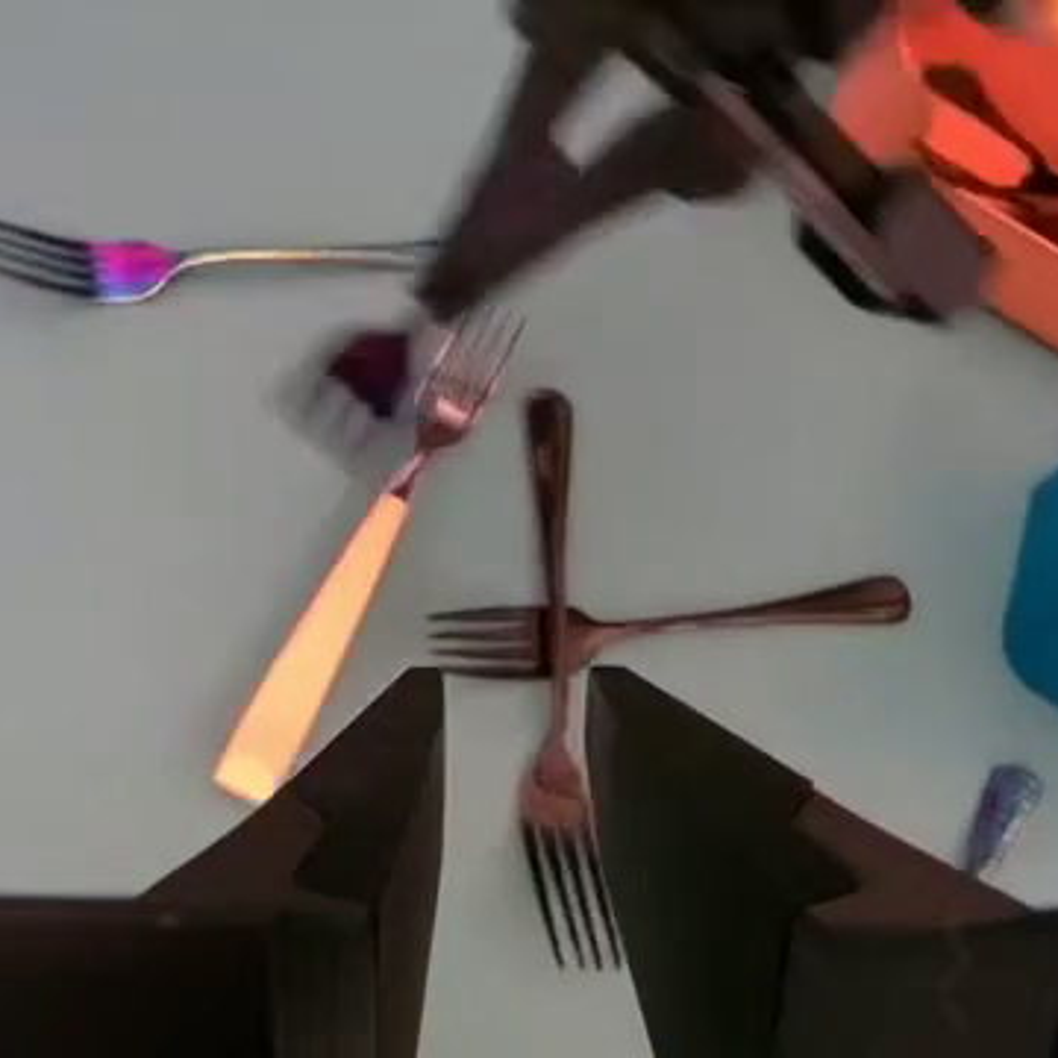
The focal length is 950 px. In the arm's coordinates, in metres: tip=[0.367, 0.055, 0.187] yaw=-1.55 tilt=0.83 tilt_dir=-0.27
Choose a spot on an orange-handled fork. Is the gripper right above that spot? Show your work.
Orange-handled fork: pixel (351, 589)
Spot straight below the gripper: (266, 869)
Error right in the image ≈ 0.019 m
Error up in the image ≈ 0.085 m
Image right, in the arm's axes = (cos(yaw), sin(yaw)) = (cos(-1.55), sin(-1.55)) = (0.021, -1.000)
Image up, in the arm's axes = (-sin(yaw), cos(yaw)) = (1.000, 0.021)
Move = error right × image right + error up × image up = 0.019 × (0.021, -1.000) + 0.085 × (1.000, 0.021) = (0.085, -0.017) m
Target = tip + move = (0.367, 0.055) + (0.085, -0.017) = (0.452, 0.038) m
Length of the move = √(0.085² + (-0.017)²) = 0.087 m
Lined up (within 0.02 m)? 0.087 ≥ 0.02, so no
